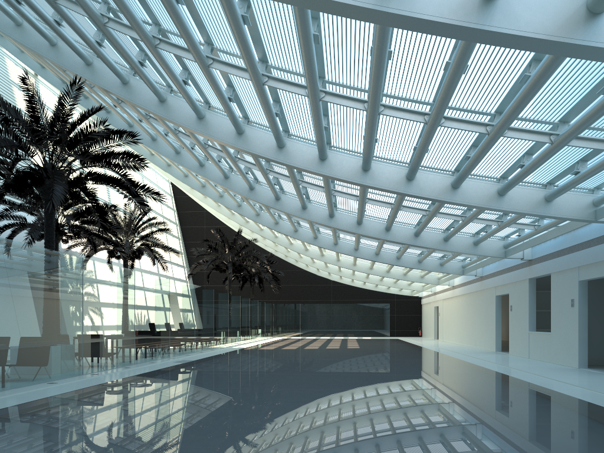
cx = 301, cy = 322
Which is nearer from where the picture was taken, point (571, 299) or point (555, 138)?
point (555, 138)

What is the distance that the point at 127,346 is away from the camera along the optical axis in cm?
1393

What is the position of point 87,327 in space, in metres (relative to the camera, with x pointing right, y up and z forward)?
(-4.91, -0.11, 11.78)

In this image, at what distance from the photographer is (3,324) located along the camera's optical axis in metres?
8.91

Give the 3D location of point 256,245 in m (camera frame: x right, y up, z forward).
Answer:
(-3.73, 6.32, 42.50)

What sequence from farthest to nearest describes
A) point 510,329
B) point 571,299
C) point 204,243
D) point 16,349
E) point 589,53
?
point 204,243, point 510,329, point 571,299, point 16,349, point 589,53

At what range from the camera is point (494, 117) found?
7994 mm

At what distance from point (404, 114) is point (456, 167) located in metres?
3.10

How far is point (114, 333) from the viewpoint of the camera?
43.1ft

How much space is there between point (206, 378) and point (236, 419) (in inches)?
191

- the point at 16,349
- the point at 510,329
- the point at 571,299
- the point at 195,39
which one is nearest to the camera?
the point at 195,39

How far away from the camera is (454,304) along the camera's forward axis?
28837 millimetres

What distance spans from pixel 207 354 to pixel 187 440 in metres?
14.1

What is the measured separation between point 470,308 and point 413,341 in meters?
7.33

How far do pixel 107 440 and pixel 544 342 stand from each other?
13.9 metres

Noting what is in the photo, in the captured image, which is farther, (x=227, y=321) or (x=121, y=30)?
(x=227, y=321)

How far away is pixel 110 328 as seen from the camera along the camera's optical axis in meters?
12.9

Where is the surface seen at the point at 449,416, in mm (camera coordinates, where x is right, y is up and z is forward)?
(1933, -1237, 6728)

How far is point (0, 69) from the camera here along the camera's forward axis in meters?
21.6

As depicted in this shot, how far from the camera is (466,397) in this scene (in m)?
8.41

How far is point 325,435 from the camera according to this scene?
564 centimetres

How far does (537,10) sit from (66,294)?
9.71m

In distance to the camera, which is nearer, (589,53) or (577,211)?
(589,53)
